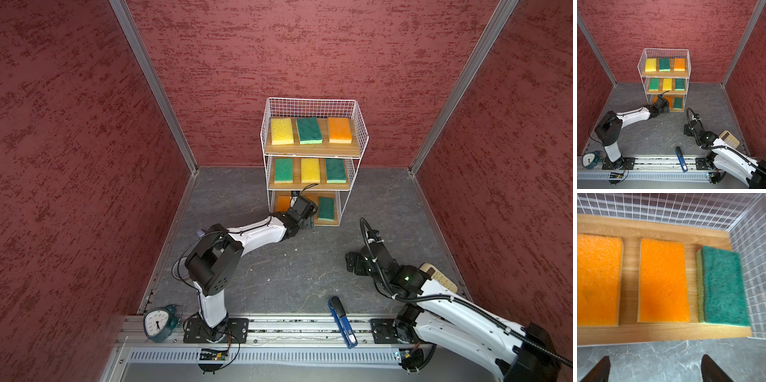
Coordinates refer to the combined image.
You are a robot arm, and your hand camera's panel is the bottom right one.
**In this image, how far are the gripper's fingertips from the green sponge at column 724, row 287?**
151 millimeters in a straight line.

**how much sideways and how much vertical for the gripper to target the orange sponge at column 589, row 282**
81 millimeters to the left and 32 millimeters up to line up with the orange sponge at column 589, row 282.

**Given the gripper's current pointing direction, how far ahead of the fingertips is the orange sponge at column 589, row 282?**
It's 81 millimeters.

